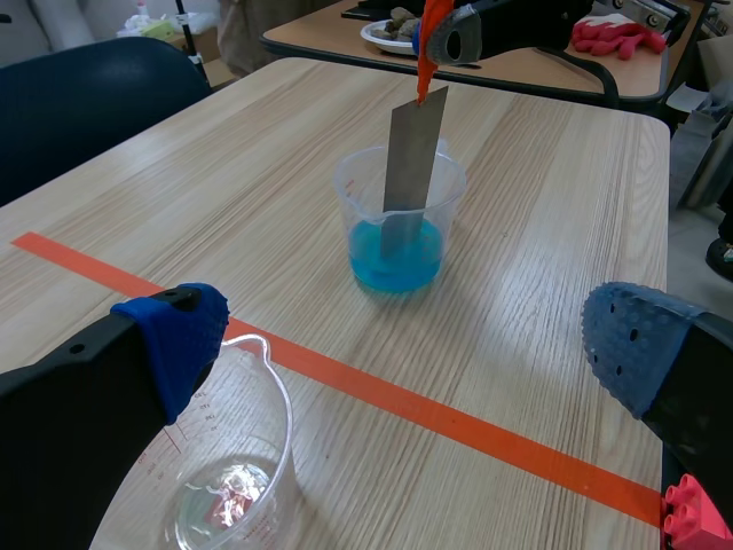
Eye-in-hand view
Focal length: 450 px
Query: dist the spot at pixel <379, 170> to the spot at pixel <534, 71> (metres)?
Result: 0.476 metres.
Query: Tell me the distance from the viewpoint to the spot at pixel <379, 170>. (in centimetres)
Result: 35.6 centimetres.
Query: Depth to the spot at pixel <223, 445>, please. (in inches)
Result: 10.3 inches.
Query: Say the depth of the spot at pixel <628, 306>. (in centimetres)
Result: 9.0 centimetres.
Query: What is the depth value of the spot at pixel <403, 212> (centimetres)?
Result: 29.4 centimetres.
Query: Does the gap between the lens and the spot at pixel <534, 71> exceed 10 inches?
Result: Yes.
